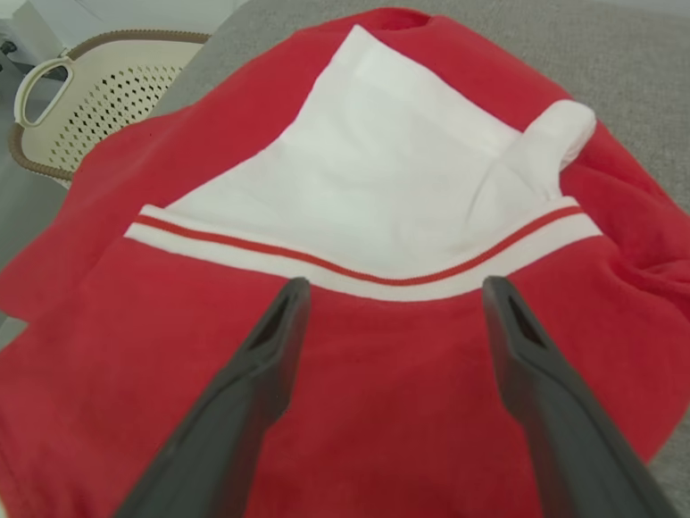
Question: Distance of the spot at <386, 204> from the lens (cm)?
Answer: 16.8 cm

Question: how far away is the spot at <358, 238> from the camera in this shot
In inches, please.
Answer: 6.4 in

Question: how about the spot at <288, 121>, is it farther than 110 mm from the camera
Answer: yep

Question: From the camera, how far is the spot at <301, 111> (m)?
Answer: 0.191 m

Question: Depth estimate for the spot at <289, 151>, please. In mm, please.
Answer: 184 mm

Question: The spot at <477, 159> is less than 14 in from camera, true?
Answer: yep

